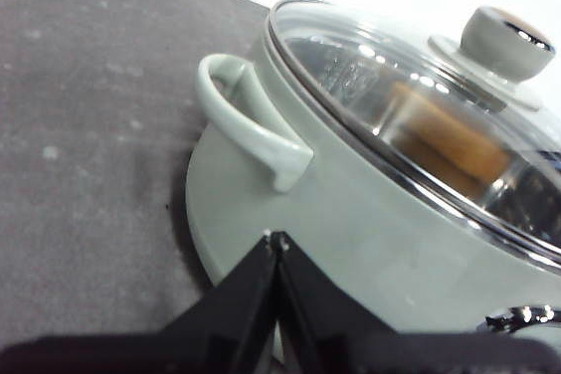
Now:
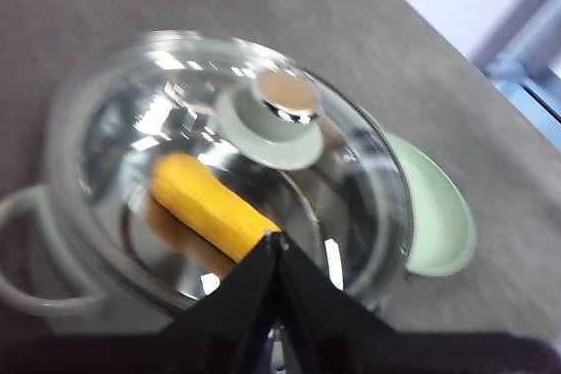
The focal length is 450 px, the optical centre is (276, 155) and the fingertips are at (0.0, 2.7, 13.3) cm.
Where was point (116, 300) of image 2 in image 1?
[326, 165]
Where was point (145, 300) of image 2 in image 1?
[376, 159]
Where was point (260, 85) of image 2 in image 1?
[493, 9]
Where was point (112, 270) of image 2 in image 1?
[336, 118]
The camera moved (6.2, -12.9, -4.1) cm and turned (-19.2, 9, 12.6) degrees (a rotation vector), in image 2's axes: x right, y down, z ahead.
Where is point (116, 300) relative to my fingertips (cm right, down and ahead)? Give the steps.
Match in image 1: (326, 165)
Lens distortion: small
With the camera's turn undone = (326, 165) rotated by (19.2, -9, -12.6) degrees = (240, 7)
Disparity in y = 7 - 300 = -293 px
Pixels from centre = 7 - 155 = -148 px
Depth = (focal length · move down - pixels from centre · move ahead) / disparity = (450 · (-12.9) - (-148) · (-4.1)) / (-293) = (-5805 - 606.8) / (-293) = -6411.8 / (-293) = 21.9 cm
Right of the camera = (x - centre x) · depth / focal length = (116 - 276) · 21.9 / 450 = -7.8 cm
Down from the camera = (y - centre y) · depth / focal length = (300 - 155) · 21.9 / 450 = 7.1 cm
From the fingertips = (right, down, depth) - fingertips = (-7.8, 7.1, 21.9) - (0.0, 2.7, 13.3) = (-7.8, 4.4, 8.6) cm
Between the fingers? no
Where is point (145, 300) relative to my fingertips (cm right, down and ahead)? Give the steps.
Match in image 1: (376, 159)
Lens distortion: small
With the camera's turn undone = (376, 159) rotated by (19.2, -9, -12.6) degrees = (289, -10)
Disparity in y = -10 - 300 = -310 px
Pixels from centre = -10 - 155 = -165 px
Depth = (focal length · move down - pixels from centre · move ahead) / disparity = (450 · (-12.9) - (-165) · (-4.1)) / (-310) = (-5805 - 676.5) / (-310) = -6481.5 / (-310) = 20.9 cm
Right of the camera = (x - centre x) · depth / focal length = (145 - 276) · 20.9 / 450 = -6.1 cm
Down from the camera = (y - centre y) · depth / focal length = (300 - 155) · 20.9 / 450 = 6.7 cm
From the fingertips = (right, down, depth) - fingertips = (-6.1, 6.7, 20.9) - (0.0, 2.7, 13.3) = (-6.1, 4.0, 7.6) cm
Between the fingers? no
